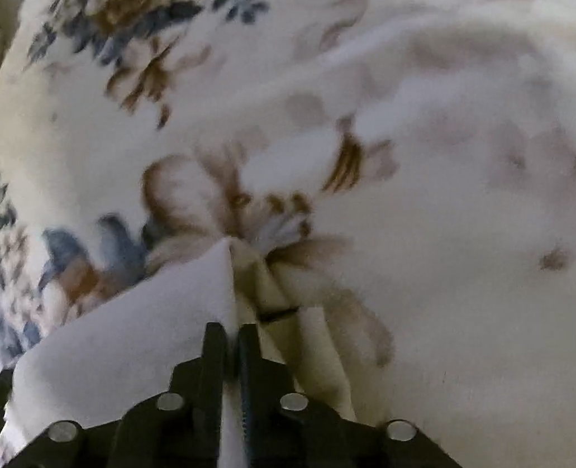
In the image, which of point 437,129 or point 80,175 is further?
point 80,175

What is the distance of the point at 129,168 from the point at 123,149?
14mm

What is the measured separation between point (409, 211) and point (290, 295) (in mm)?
67

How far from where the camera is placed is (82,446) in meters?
0.05

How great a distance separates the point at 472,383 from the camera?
5.04 inches

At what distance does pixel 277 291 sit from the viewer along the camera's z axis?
0.514 feet

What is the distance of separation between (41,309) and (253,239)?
22.7 centimetres

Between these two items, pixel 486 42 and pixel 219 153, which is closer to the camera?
pixel 486 42

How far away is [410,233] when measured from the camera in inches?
5.40

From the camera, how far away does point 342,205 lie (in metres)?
0.15

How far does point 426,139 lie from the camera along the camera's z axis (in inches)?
5.17

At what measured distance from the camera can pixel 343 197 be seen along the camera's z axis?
0.15 m

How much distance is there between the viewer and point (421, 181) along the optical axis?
134 mm

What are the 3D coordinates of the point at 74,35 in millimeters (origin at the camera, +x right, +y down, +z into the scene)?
(-163, -165, 202)

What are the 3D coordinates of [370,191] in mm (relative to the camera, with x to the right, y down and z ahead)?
(35, -18, 143)

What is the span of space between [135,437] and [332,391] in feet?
0.32

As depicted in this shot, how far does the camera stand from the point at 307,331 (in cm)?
14.9

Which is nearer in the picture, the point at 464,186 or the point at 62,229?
the point at 464,186

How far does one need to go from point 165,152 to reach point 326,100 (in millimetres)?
94

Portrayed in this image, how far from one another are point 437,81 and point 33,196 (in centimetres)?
30.3

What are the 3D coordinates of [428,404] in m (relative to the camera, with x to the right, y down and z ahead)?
(0.068, 0.077, 0.136)

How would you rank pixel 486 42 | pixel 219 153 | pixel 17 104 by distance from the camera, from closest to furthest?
pixel 486 42
pixel 219 153
pixel 17 104

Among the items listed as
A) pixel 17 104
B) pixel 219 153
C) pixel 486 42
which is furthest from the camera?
pixel 17 104
